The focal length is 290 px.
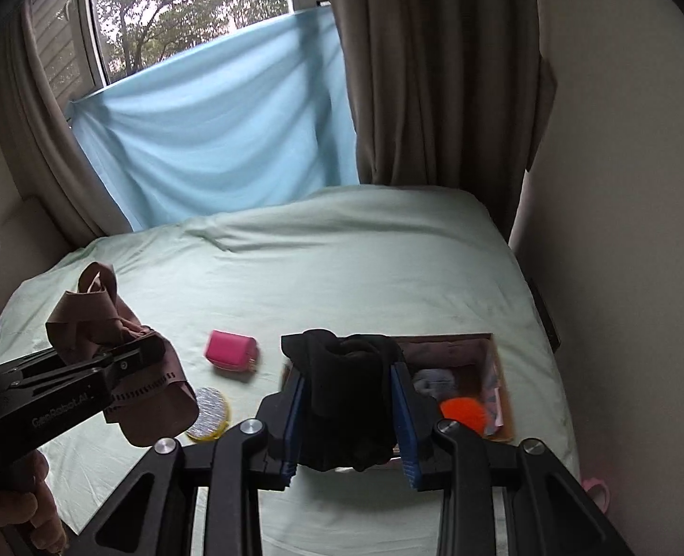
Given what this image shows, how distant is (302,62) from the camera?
71.8 cm

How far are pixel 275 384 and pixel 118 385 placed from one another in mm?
359

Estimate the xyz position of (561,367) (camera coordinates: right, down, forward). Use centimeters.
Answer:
(55.4, 21.7, 55.3)

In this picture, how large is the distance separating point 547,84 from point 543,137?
5.98 inches

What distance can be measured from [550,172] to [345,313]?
627 millimetres

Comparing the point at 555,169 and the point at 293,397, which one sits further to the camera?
the point at 555,169

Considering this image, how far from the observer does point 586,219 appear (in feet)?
1.50

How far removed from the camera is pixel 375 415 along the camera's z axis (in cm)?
9.5

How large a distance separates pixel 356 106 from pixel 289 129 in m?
0.32

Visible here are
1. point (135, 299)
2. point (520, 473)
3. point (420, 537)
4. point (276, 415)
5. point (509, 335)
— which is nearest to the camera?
point (520, 473)

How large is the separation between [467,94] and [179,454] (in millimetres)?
878

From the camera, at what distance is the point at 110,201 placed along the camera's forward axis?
3.145ft

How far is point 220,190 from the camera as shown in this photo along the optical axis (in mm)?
1030

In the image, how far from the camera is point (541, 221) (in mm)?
646

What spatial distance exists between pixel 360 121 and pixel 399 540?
0.86m

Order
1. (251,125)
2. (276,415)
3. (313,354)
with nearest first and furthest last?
1. (276,415)
2. (313,354)
3. (251,125)

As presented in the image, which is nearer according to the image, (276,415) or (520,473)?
(520,473)

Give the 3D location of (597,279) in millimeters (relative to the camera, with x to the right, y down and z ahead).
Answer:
(535, -8, 436)

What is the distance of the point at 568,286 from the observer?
544 mm

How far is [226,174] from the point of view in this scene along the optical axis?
3.233ft

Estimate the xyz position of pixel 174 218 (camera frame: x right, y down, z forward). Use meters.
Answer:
(-0.726, -0.268, 1.100)

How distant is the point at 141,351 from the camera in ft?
0.44

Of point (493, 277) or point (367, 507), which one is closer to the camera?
point (367, 507)
